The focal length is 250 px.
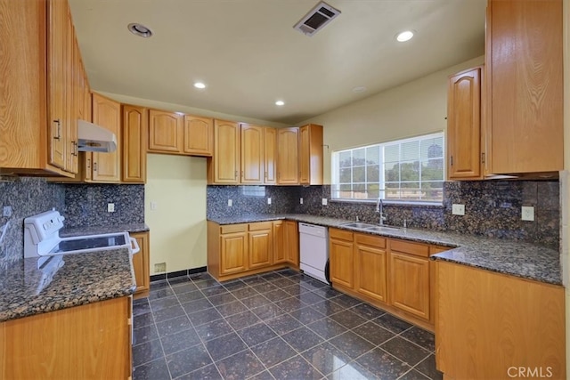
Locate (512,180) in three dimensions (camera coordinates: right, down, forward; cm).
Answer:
(196, -8, 216)

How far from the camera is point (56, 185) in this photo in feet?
8.89

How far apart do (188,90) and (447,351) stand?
11.8ft

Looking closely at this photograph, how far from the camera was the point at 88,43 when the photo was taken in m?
2.12

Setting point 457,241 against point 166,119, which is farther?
point 166,119

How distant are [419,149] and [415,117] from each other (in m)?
0.38

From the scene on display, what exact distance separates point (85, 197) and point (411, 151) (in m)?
4.03

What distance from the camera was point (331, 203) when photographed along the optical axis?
4016 millimetres

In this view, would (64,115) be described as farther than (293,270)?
No

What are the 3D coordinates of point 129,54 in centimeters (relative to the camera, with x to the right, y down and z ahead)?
(-144, -125, 232)

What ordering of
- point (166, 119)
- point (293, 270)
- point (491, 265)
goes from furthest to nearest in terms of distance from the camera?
point (293, 270) → point (166, 119) → point (491, 265)

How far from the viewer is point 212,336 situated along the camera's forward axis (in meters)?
2.24

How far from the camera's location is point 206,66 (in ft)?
8.35

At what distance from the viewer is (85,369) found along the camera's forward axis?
1130 millimetres

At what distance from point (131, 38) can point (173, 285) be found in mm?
2918

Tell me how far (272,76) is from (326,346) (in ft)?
8.92

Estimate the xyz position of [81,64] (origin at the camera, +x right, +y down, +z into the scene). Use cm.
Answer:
(-167, -103, 205)

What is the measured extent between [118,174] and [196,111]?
1.51 meters

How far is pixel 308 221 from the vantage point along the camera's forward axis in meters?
3.65

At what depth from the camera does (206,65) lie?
99.5 inches

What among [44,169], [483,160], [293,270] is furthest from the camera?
[293,270]

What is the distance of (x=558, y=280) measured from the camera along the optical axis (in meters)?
1.28

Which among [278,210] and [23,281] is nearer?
[23,281]
